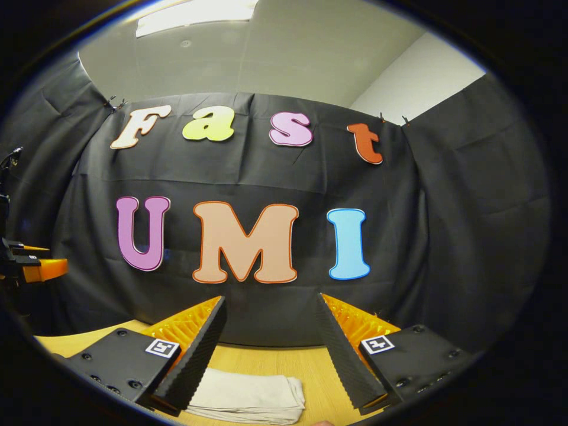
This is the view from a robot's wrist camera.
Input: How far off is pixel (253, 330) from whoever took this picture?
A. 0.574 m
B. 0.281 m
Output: A. 0.574 m
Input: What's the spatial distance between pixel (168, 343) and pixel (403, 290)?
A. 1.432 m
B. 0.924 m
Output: B. 0.924 m
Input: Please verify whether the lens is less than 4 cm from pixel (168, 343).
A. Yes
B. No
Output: B. No
